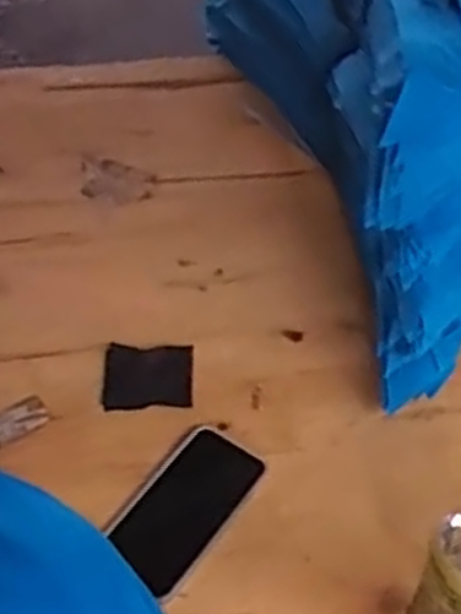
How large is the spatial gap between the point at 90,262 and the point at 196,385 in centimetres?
18.0

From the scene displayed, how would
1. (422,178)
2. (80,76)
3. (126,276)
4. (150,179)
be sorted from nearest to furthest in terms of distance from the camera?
(422,178), (126,276), (150,179), (80,76)

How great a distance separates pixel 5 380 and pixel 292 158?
39.3 cm

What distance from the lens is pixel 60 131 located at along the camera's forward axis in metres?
1.064

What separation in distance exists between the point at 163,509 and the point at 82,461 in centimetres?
8.2

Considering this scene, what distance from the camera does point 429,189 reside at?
27.10 inches

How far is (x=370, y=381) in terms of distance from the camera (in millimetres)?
851

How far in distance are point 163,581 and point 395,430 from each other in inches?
9.23

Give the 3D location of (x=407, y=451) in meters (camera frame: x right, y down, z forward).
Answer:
(0.151, 0.123, 0.814)

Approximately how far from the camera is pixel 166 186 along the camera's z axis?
1.012 metres

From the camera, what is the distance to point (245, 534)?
75.7 cm

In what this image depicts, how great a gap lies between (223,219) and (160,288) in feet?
0.389

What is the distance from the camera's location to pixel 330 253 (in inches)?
37.52

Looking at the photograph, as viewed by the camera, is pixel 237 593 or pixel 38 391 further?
pixel 38 391

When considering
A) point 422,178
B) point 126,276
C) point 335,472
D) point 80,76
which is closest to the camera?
point 422,178

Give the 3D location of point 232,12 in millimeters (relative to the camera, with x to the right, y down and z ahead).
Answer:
(2, -335, 1093)

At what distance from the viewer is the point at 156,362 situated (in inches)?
33.96

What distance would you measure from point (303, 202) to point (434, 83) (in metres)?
0.362

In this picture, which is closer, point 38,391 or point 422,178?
point 422,178

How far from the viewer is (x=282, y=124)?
42.23 inches

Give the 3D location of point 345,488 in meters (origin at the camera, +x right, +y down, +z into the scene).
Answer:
(0.095, 0.150, 0.794)

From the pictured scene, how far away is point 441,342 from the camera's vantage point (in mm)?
774

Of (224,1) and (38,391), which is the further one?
(224,1)
